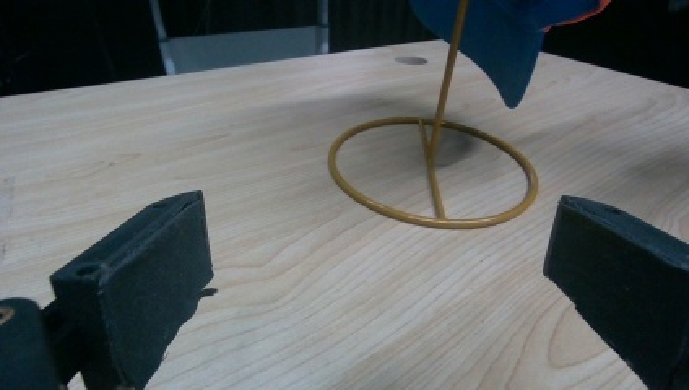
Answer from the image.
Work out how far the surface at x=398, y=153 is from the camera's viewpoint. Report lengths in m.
approximately 0.294 m

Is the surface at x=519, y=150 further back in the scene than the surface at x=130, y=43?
no

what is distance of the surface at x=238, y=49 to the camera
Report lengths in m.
approximately 1.703 m

